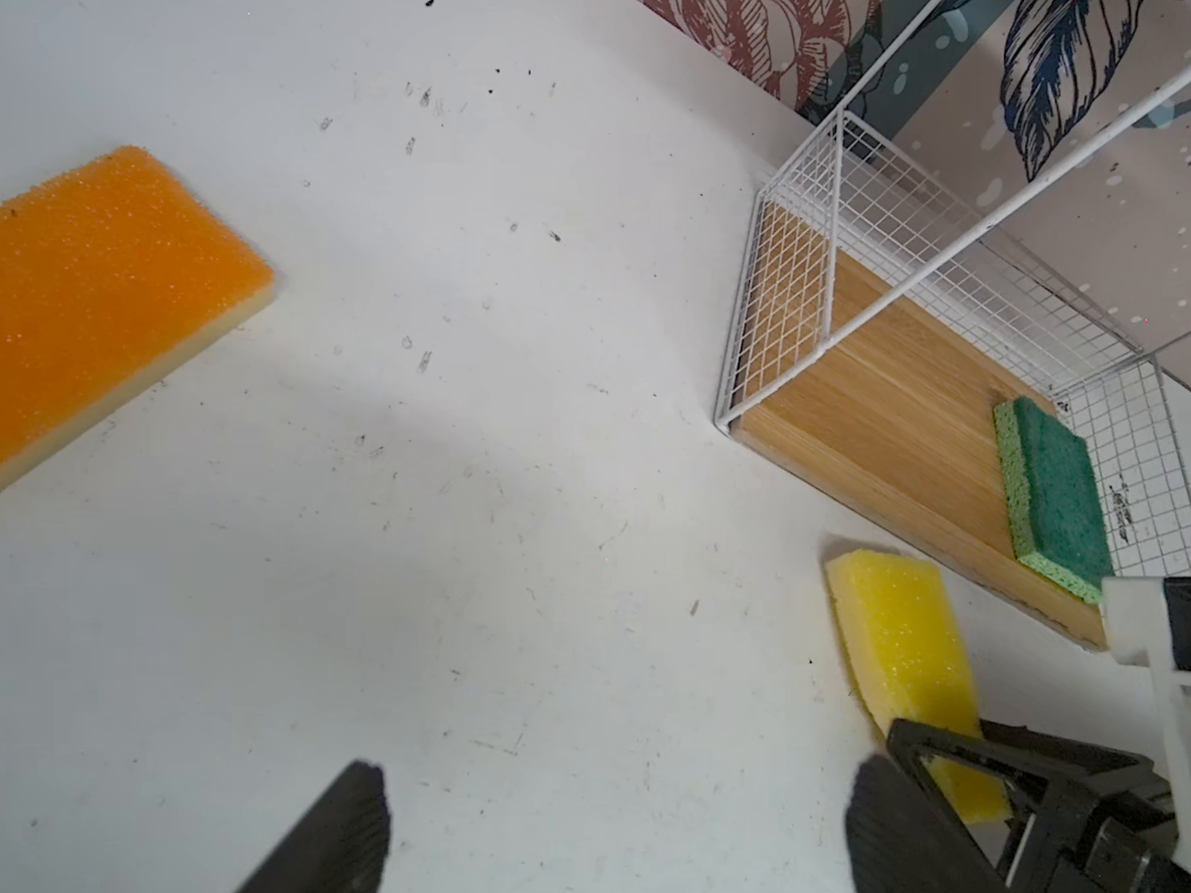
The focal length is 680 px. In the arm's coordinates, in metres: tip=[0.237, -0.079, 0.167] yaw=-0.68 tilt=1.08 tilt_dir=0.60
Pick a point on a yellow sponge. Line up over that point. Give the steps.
Yellow sponge: at (889, 593)
Spot straight below the gripper: (362, 821)
Error right in the image ≈ 0.234 m
Error up in the image ≈ 0.093 m
Image right, in the arm's axes = (cos(yaw), sin(yaw)) = (cos(-0.68), sin(-0.68)) = (0.778, -0.629)
Image up, in the arm's axes = (-sin(yaw), cos(yaw)) = (0.629, 0.778)
Move = error right × image right + error up × image up = 0.234 × (0.778, -0.629) + 0.093 × (0.629, 0.778) = (0.241, -0.075) m
Target = tip + move = (0.237, -0.079) + (0.241, -0.075) = (0.478, -0.154) m
Distance to move = √(0.241² + (-0.075)²) = 0.252 m
Lined up already (within 0.02 m)? 0.252 ≥ 0.02, so no
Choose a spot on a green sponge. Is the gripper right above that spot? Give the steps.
Green sponge: at (1056, 517)
Spot straight below the gripper: (362, 821)
Error right in the image ≈ 0.385 m
Error up in the image ≈ 0.153 m
Image right, in the arm's axes = (cos(yaw), sin(yaw)) = (cos(-0.68), sin(-0.68)) = (0.778, -0.629)
Image up, in the arm's axes = (-sin(yaw), cos(yaw)) = (0.629, 0.778)
Move = error right × image right + error up × image up = 0.385 × (0.778, -0.629) + 0.153 × (0.629, 0.778) = (0.396, -0.123) m
Target = tip + move = (0.237, -0.079) + (0.396, -0.123) = (0.633, -0.202) m
Distance to move = √(0.396² + (-0.123)²) = 0.415 m
Lined up (within 0.02 m)? 0.415 ≥ 0.02, so no
